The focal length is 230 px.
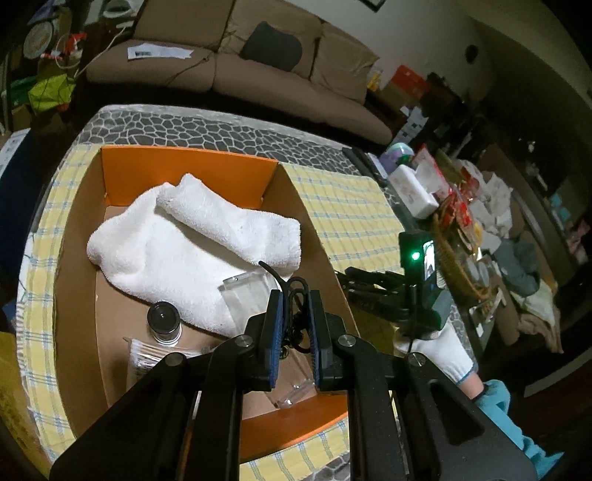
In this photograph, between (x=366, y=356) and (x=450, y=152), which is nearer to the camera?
(x=366, y=356)

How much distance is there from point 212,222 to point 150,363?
0.489 feet

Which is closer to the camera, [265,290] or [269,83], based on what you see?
[265,290]

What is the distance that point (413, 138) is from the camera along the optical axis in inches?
75.67

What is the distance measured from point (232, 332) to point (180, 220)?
0.122 metres

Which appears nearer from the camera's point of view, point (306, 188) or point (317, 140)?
point (306, 188)

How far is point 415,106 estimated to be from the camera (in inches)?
64.86

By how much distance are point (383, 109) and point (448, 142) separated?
5.575ft

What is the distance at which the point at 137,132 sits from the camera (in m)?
0.326

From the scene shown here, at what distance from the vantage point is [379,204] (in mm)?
574

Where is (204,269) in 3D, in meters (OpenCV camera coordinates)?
(-0.093, 0.032, 0.222)

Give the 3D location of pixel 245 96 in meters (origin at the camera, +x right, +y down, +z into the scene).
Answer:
(-0.210, -0.621, 0.846)

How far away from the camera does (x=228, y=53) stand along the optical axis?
3.039ft

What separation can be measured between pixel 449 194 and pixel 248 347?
2.413 feet

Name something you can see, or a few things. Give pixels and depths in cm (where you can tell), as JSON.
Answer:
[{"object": "box", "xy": [195, 170]}, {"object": "yellow checked cloth", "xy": [347, 207], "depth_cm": 49.6}, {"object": "folded white towel", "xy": [192, 241], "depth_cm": 23.0}, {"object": "black cap", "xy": [163, 322], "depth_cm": 15.5}, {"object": "clear plastic case", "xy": [251, 292]}]

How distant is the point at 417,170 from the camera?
63.6 cm

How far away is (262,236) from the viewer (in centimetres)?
24.7

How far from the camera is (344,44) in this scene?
1.160m
